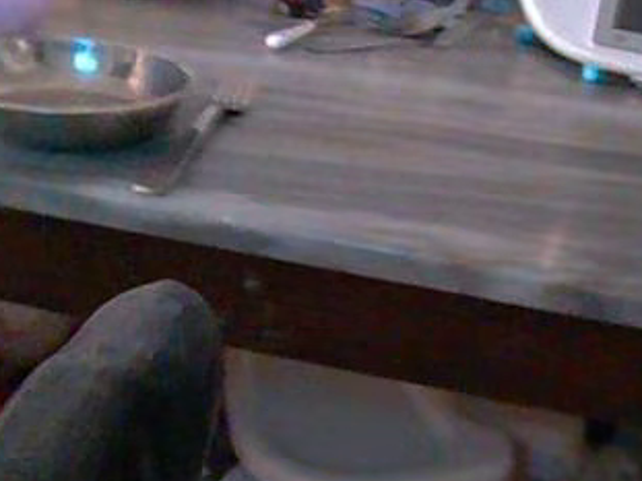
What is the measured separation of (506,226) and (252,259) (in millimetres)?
126

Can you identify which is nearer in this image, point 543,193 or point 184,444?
point 184,444

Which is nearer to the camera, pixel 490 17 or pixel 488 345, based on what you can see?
pixel 488 345

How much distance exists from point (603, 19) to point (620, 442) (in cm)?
50.3

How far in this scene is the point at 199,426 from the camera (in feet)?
0.29

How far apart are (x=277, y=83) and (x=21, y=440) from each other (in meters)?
0.53

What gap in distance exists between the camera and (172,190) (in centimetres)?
41.0

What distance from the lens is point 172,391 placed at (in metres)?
0.08

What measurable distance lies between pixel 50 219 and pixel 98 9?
37.0 cm

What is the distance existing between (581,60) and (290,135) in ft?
1.06

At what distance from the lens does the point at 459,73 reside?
0.68 metres

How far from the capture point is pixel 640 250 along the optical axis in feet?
1.31

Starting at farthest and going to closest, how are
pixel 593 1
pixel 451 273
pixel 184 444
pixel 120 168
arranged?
pixel 593 1 → pixel 120 168 → pixel 451 273 → pixel 184 444

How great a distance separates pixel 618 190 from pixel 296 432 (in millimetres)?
522

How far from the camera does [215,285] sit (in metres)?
0.40

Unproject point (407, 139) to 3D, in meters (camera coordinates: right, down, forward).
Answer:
(0.054, -0.061, 0.509)

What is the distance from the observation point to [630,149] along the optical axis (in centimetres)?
54.7

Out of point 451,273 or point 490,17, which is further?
point 490,17

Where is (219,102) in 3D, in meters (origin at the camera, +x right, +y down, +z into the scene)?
(-0.060, -0.083, 0.517)

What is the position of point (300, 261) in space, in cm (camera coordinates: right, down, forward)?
(-0.9, 1.0, 38.5)

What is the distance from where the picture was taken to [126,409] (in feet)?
0.24

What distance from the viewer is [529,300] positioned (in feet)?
1.21

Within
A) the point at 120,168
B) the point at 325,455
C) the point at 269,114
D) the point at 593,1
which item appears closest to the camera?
the point at 120,168
